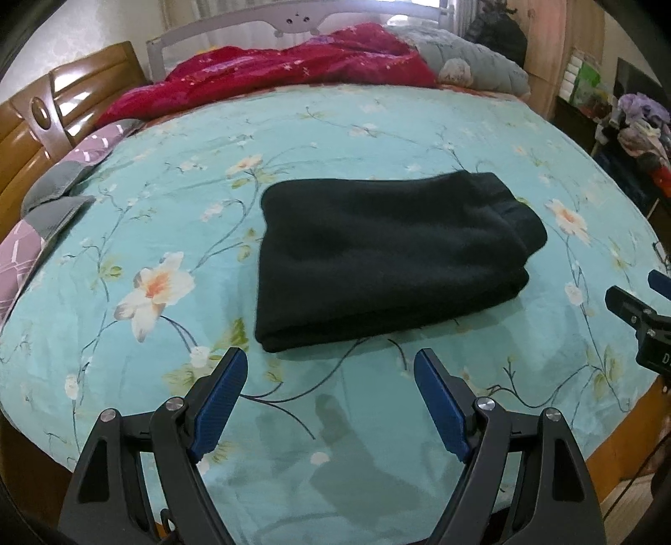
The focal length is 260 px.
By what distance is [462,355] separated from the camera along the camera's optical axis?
0.588ft

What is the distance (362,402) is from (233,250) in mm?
198

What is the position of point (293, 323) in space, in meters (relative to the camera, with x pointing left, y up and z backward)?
(0.024, -0.027, -0.164)

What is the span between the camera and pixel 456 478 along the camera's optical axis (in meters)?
0.127

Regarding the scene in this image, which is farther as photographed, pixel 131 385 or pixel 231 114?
pixel 231 114

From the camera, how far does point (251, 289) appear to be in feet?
0.753

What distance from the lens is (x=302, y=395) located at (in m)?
0.170

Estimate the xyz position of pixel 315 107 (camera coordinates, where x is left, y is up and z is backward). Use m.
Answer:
(0.039, 0.424, -0.527)

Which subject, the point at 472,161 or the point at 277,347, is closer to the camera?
the point at 277,347

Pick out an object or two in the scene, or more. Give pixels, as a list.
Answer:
- brown wooden headboard (50, 122)

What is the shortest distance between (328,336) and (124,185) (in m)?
0.557

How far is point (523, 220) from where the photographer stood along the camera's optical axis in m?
0.161

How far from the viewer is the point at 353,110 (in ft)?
1.649

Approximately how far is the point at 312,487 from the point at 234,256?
0.736 feet

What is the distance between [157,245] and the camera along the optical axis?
0.915 ft

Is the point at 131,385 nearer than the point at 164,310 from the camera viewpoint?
Yes

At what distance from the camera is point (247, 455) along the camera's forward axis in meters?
0.146

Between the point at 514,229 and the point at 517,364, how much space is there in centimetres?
11.3
